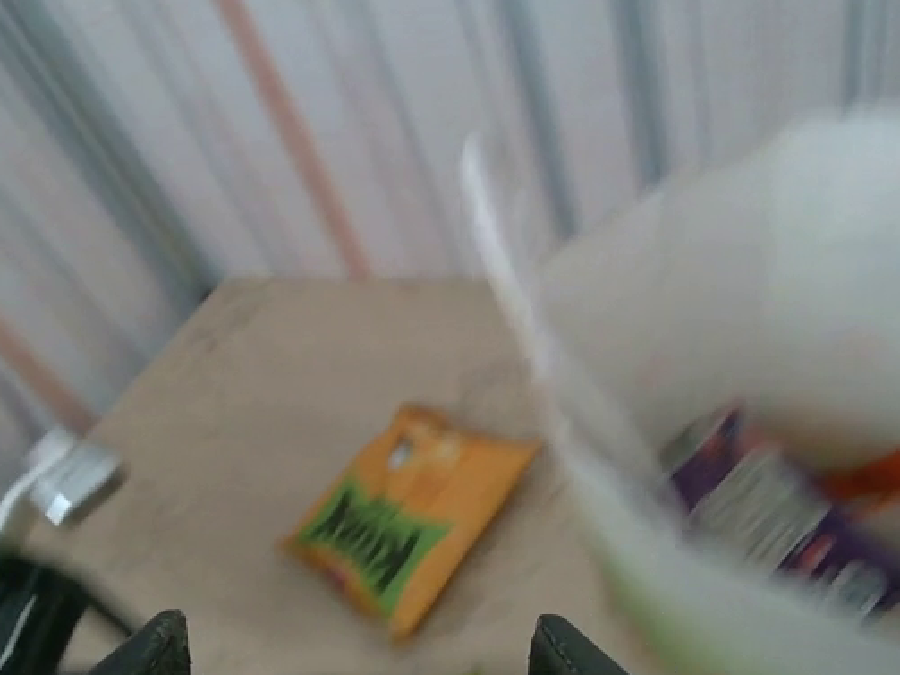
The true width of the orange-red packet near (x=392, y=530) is 15.1cm.
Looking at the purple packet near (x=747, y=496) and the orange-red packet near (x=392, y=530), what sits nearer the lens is the purple packet.
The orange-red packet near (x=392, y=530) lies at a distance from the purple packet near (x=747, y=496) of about 24.4cm.
